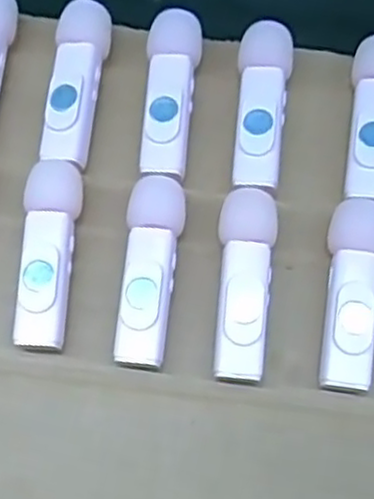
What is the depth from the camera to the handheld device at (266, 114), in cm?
26.3
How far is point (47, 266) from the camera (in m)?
0.239
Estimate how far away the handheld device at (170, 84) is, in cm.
26.4
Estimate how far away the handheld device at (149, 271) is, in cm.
24.5
